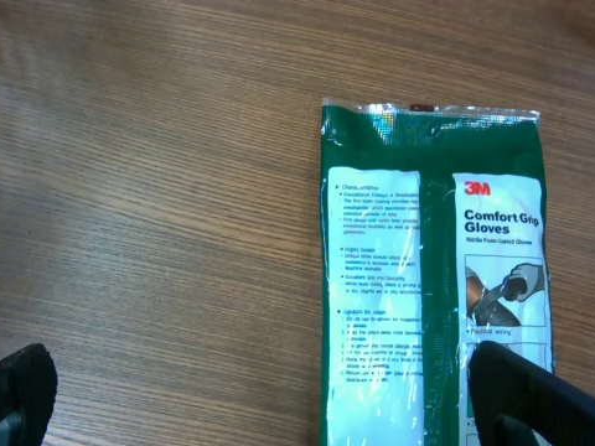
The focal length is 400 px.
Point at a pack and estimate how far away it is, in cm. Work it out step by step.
Pixel: (433, 192)
Endpoints: (325, 273), (548, 273)
Size in the image = 548 − 325 = 223 px
Actual size ≈ 12.9 cm
Distance from the camera = focal length × actual size / size in the image = 400 × 12.9 / 223 = 23.1 cm
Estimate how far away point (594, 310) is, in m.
0.24
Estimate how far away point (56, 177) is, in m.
0.23
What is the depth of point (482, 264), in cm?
22.5
